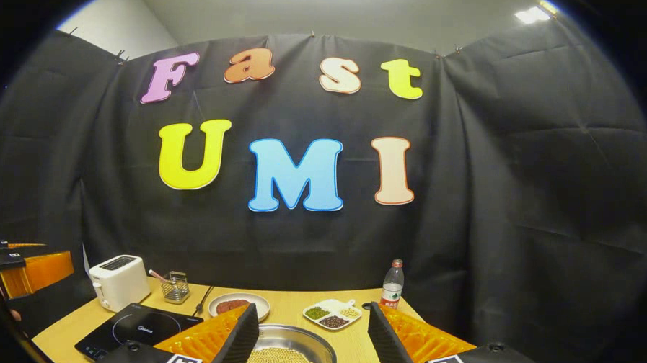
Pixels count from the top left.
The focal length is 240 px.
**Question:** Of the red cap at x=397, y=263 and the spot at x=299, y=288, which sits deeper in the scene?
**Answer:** the spot at x=299, y=288

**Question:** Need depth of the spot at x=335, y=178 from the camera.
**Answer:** 901 mm

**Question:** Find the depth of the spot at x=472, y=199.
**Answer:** 838 mm

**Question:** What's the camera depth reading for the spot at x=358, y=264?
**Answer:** 869 mm

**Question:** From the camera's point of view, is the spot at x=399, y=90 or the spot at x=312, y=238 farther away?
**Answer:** the spot at x=399, y=90

